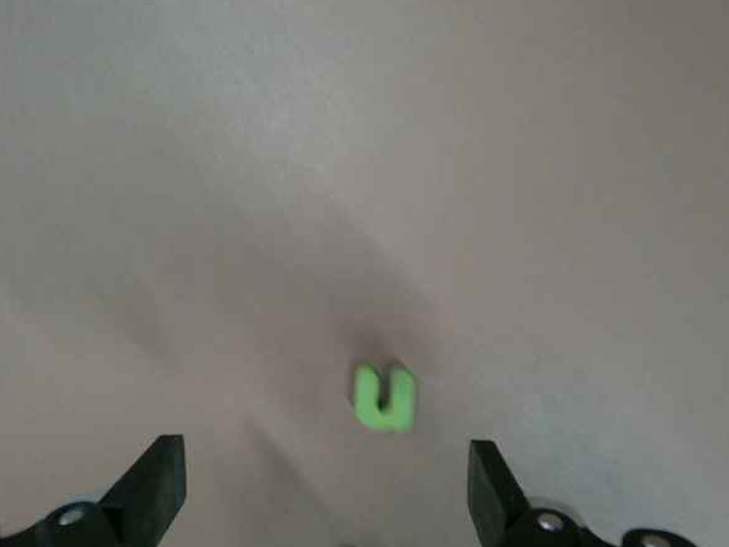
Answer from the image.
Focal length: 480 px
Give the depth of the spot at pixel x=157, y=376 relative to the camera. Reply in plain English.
Approximately 210 millimetres.

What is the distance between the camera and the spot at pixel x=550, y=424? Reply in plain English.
About 208 millimetres.

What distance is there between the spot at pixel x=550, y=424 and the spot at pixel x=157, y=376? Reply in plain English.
That's roughly 172 millimetres.

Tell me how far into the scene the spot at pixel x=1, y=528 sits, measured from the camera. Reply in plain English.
I'd say 214 millimetres.

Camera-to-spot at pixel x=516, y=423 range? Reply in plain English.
I'd estimate 208 millimetres.

